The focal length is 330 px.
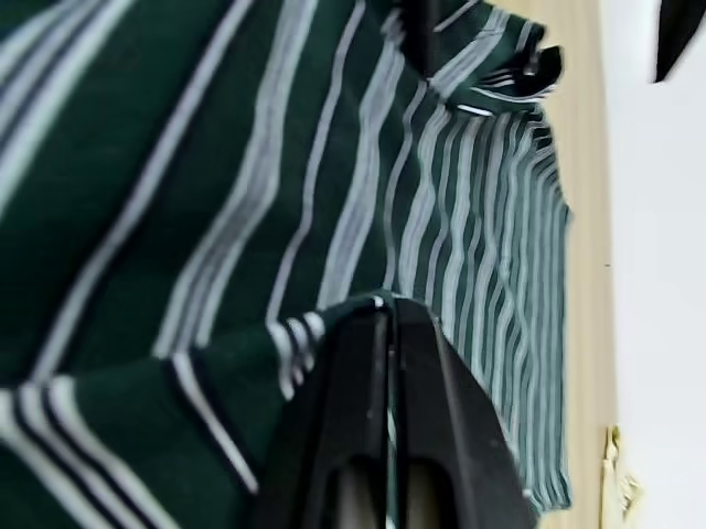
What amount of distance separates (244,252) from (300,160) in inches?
1.39

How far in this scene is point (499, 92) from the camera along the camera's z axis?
219 mm

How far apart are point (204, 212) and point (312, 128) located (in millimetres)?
49

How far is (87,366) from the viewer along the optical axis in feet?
0.23

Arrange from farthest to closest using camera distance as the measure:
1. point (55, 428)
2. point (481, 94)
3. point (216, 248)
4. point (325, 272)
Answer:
point (481, 94), point (325, 272), point (216, 248), point (55, 428)

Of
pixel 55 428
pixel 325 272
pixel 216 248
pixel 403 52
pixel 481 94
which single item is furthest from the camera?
pixel 481 94

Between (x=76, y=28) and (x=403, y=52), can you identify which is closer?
(x=76, y=28)

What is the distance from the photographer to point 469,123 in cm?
21.7

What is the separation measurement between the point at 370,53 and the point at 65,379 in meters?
0.14

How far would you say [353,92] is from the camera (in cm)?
12.8

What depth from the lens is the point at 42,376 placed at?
6.4cm

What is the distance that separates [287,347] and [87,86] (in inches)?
2.82

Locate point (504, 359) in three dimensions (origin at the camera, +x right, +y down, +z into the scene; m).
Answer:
(0.117, 0.065, 0.271)

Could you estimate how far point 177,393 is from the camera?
0.08 metres

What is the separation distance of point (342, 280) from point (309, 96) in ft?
0.20

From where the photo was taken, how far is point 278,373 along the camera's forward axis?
89 mm

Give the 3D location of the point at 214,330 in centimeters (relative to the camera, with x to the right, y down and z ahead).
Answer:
(-3.8, 1.3, 8.7)

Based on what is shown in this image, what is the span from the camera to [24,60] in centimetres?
6.1

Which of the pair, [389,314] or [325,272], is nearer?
[389,314]

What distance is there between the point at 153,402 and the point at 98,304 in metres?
0.02

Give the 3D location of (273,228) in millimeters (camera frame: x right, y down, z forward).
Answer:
(-26, -15, 99)

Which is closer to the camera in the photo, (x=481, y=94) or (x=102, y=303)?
(x=102, y=303)

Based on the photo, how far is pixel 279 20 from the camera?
3.92 inches
